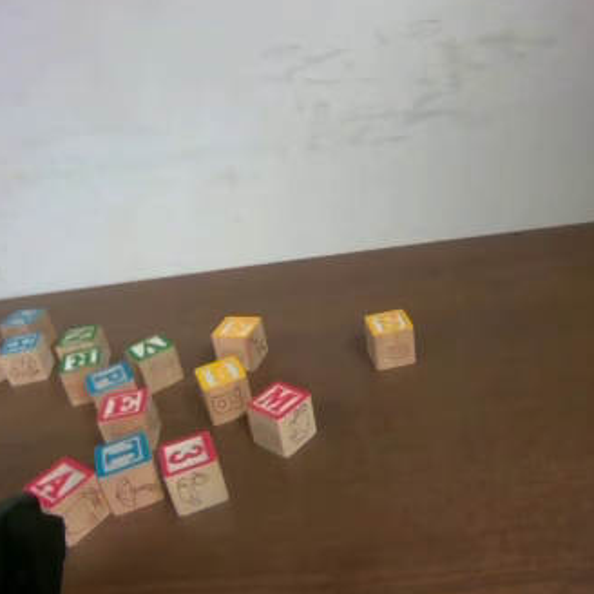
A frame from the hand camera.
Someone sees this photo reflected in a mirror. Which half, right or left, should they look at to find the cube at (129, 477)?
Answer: Right.
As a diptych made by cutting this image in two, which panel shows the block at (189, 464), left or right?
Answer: Left.
